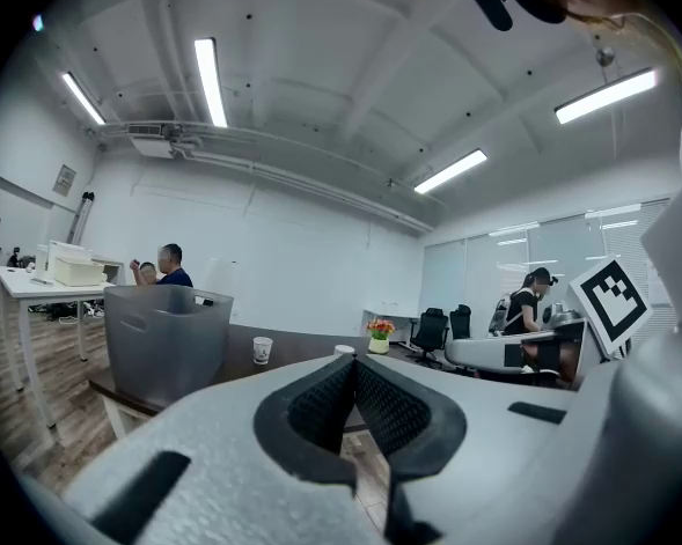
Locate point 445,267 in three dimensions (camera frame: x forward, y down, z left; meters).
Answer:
(3.169, -0.090, -2.090)

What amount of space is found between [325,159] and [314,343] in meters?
3.273

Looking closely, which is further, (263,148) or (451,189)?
(451,189)

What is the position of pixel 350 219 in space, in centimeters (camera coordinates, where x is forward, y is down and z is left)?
(353.8, -111.2, -18.7)

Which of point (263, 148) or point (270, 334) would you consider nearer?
point (270, 334)

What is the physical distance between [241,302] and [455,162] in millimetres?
3821

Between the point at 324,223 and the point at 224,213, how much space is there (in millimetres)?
1870

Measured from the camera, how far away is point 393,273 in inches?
147.60

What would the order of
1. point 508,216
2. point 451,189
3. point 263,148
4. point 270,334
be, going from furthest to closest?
point 451,189
point 263,148
point 508,216
point 270,334

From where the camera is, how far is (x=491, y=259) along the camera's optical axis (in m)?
2.272

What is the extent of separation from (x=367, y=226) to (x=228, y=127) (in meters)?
2.999

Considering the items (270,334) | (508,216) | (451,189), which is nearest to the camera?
(270,334)

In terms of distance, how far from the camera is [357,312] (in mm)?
3432

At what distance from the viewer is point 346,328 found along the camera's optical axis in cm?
335.4

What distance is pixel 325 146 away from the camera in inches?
114.69

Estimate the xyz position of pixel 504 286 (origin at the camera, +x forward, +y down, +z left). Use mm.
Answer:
(2009, 218, -2440)

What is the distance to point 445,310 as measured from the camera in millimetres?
2982

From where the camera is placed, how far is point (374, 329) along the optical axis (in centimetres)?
93.5

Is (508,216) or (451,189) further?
(451,189)

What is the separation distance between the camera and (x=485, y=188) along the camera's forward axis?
242.5 centimetres

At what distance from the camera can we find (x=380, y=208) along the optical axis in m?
3.143

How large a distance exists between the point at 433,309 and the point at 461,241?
1.430 m

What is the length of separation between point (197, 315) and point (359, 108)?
3090 millimetres
